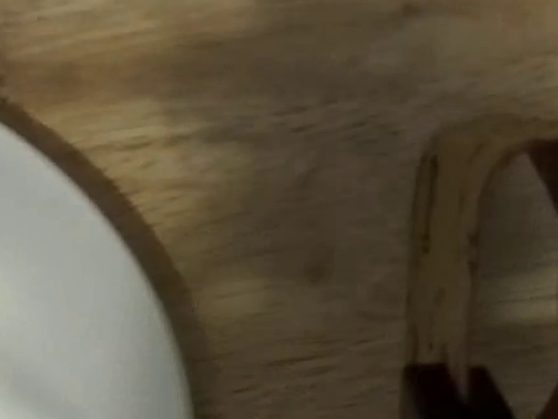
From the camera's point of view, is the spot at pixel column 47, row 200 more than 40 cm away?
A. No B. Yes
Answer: A.
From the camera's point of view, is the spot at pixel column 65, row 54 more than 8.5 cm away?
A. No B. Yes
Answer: B.
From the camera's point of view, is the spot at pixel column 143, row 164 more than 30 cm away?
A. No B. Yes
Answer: A.
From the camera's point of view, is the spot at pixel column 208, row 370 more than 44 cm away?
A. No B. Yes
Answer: A.
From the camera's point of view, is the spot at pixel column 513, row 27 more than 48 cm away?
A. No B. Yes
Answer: A.
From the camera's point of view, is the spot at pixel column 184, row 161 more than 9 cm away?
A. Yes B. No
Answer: A.
